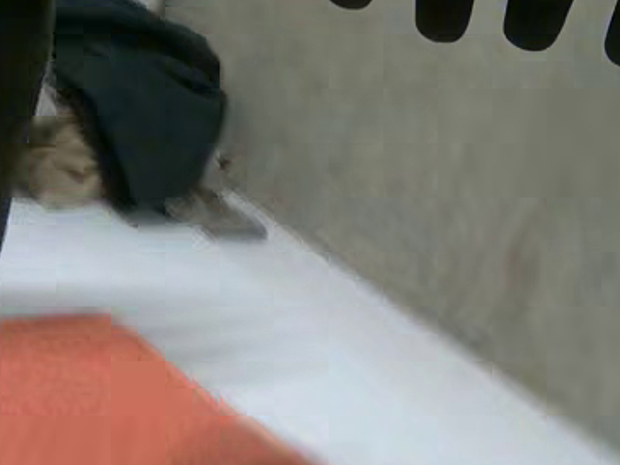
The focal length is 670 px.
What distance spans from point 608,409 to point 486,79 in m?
0.345

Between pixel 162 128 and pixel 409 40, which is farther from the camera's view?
pixel 409 40

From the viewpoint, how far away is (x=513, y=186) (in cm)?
66.9

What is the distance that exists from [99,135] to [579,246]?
444 millimetres

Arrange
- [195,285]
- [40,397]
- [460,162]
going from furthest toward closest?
1. [460,162]
2. [195,285]
3. [40,397]

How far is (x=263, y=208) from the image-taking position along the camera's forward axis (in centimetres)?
84.0

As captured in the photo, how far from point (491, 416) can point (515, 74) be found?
1.104 feet

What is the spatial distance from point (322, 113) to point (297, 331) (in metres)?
0.340

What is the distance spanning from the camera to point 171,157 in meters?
0.582

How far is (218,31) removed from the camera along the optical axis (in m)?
0.888

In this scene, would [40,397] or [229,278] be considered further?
[229,278]

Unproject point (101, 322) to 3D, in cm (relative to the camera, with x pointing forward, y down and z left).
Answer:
(40.0, 5.4, 12.4)

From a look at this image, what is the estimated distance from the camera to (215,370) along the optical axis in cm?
41.8

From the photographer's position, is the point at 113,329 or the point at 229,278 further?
the point at 229,278

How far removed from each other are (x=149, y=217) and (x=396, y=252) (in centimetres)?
27.1

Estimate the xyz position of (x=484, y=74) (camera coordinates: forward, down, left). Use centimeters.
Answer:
(68.9, -16.0, -17.8)

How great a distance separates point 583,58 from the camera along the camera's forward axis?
636 mm

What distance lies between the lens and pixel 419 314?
720 millimetres

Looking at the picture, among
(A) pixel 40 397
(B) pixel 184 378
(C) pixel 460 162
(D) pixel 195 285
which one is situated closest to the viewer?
(A) pixel 40 397

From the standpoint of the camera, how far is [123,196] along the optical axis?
586mm

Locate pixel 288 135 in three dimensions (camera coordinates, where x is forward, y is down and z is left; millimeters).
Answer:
(822, -117, 25)

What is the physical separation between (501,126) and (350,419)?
0.372 meters

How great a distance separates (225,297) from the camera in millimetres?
535
